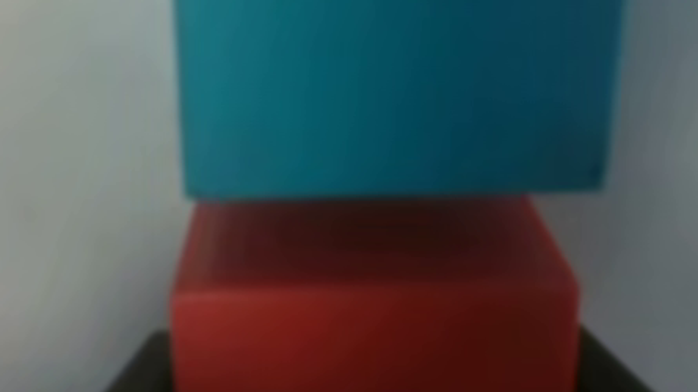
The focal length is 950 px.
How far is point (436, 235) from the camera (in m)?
0.10
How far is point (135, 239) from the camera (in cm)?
13.6
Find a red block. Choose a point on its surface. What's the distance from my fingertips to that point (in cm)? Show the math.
Where the fingertips would meet: pixel (343, 370), depth ≈ 12.0 cm
Red block: pixel (375, 352), depth ≈ 9.4 cm
Ahead = object depth − fingertip depth = 9.4 − 12.0 = -2.6 cm
Right of the fingertips ≈ 0.3 cm
Down from the fingertips ≈ -0.8 cm
Distance = √(ahead² + right² + down²) = √((-2.6)² + 0.3² + (-0.8)²) = 2.7 cm
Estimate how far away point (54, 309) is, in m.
0.14
